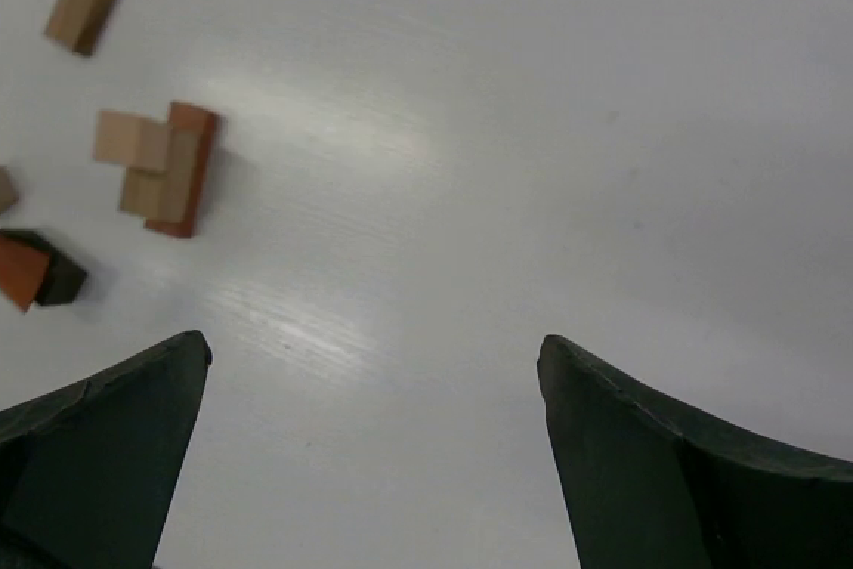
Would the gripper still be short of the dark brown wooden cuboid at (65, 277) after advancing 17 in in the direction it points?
No
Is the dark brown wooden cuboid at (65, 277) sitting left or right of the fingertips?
left
